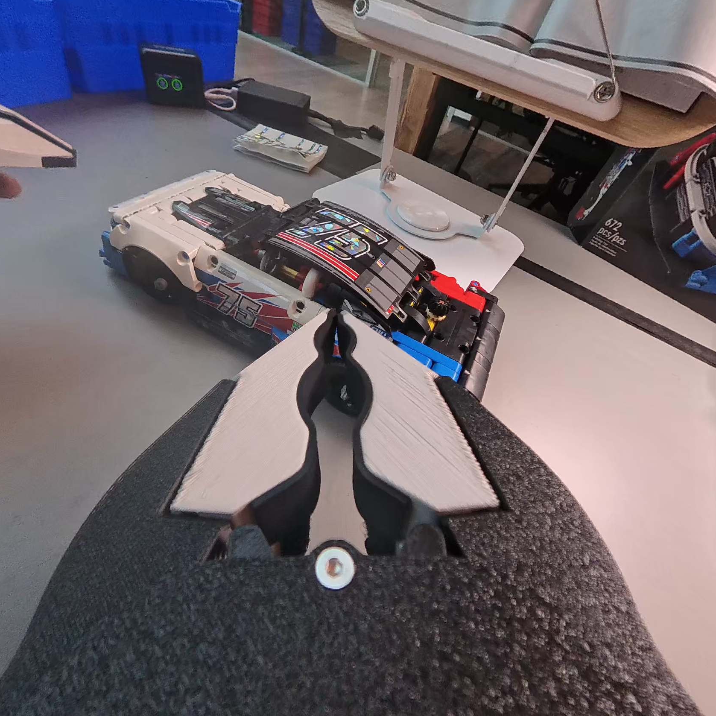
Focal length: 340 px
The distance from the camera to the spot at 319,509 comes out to one hundred eighty-two millimetres.
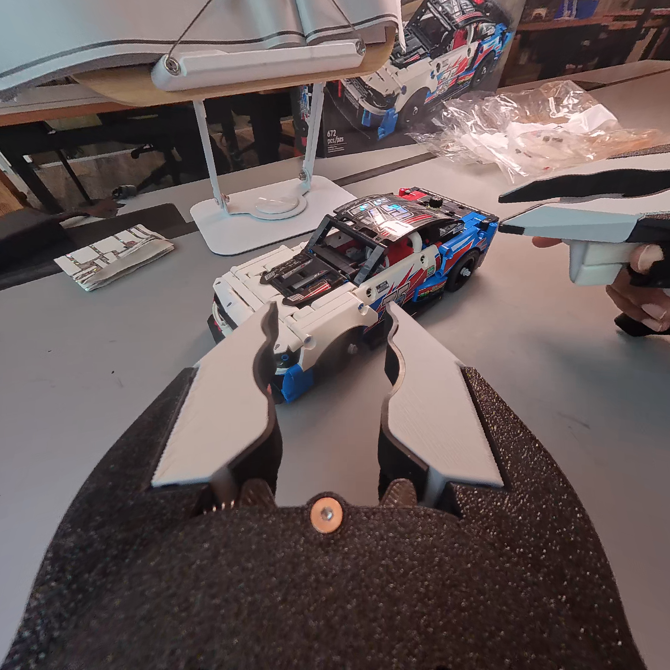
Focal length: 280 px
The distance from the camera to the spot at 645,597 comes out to one hundred thirty-four millimetres.
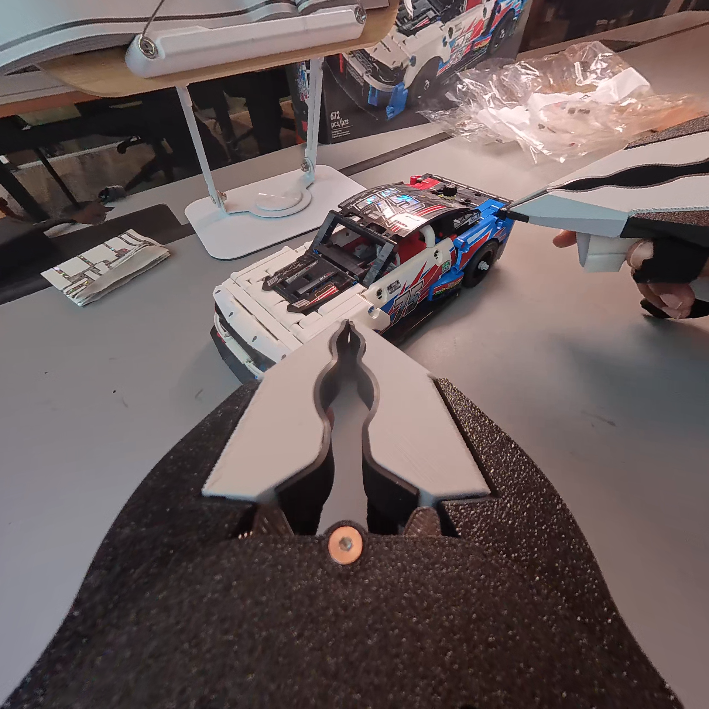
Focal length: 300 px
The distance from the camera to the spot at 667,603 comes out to one hundred thirty-nine millimetres.
